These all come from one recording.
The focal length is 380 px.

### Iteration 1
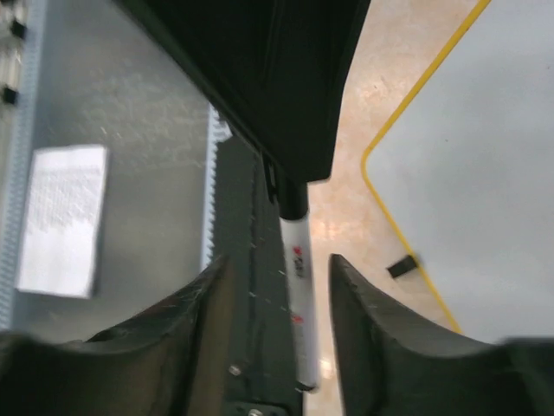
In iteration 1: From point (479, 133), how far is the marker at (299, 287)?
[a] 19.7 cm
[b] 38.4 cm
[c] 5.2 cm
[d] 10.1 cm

[a]

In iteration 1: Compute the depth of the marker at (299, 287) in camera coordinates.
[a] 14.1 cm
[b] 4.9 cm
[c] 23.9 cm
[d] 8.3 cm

[a]


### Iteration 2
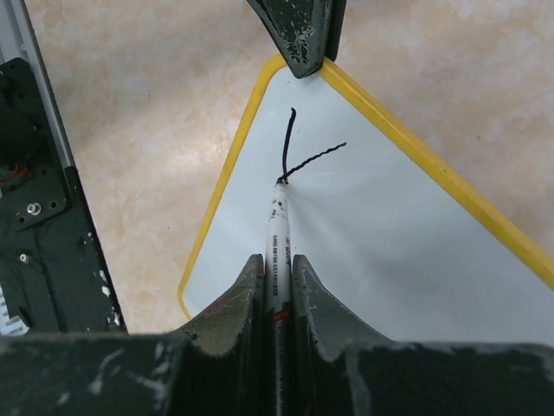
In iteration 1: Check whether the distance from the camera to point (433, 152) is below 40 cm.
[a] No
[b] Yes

[b]

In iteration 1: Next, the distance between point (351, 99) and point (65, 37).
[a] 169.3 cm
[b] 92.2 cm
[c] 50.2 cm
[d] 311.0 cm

[c]


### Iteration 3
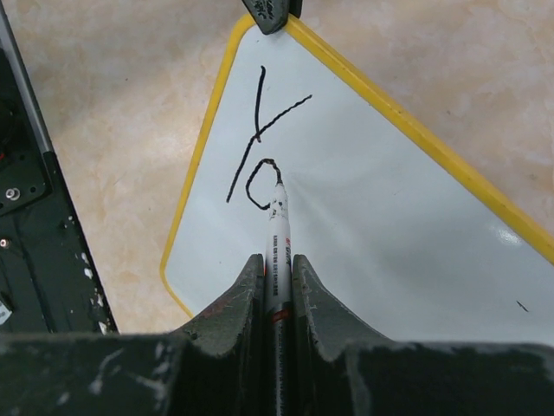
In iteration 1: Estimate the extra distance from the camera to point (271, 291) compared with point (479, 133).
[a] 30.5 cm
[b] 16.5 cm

[b]

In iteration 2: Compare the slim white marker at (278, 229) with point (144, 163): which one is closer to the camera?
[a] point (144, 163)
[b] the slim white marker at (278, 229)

[b]


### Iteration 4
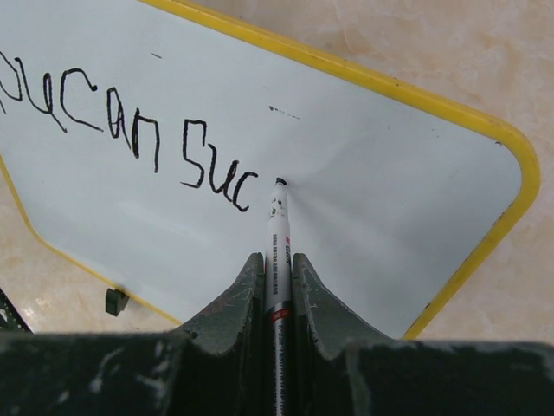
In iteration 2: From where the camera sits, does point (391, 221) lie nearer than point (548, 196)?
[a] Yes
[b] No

[a]


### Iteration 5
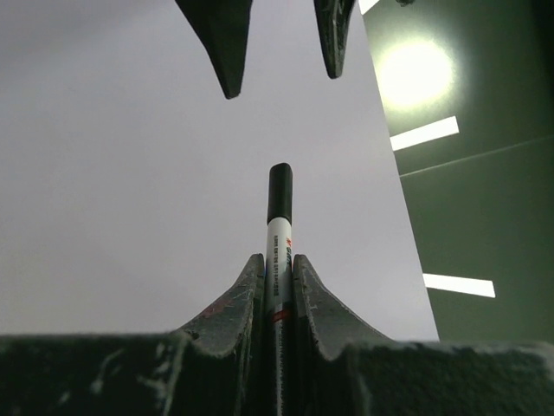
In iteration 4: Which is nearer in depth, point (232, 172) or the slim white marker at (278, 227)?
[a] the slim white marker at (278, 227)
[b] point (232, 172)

[a]

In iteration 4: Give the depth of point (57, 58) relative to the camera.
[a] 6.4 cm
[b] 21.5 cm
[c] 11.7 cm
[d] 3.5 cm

[b]

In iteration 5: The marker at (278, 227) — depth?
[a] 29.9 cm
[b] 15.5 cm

[b]

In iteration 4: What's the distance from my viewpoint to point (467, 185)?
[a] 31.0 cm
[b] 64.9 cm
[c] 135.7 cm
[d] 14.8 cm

[d]

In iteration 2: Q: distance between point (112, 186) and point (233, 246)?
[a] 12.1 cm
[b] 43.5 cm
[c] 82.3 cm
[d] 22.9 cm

[d]

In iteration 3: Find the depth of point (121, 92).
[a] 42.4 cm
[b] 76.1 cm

[a]

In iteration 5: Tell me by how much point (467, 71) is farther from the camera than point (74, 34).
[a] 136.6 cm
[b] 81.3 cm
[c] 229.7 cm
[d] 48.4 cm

[d]

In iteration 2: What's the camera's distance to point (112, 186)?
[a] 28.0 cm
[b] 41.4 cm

[b]

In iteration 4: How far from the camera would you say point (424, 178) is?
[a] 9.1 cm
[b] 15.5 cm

[b]

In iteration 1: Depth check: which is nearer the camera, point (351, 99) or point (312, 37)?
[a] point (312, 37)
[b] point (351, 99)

[a]

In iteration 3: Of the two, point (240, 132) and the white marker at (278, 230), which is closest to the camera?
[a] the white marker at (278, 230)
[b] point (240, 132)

[a]

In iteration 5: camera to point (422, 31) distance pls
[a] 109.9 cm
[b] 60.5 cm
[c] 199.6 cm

[a]

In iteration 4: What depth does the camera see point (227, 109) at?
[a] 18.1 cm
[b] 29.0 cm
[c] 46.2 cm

[a]

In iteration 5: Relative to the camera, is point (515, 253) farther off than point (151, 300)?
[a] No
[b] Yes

[b]

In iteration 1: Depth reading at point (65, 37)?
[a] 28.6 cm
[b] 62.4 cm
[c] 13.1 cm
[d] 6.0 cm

[b]

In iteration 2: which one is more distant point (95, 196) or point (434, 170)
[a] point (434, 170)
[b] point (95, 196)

[b]

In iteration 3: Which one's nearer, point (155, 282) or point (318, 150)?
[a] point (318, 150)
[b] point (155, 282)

[a]

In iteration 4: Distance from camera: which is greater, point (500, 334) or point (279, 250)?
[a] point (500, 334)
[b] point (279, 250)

[a]

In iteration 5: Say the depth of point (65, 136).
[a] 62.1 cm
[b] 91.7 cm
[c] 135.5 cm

[a]

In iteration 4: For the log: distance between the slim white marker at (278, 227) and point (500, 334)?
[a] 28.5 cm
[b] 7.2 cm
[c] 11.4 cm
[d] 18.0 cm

[a]

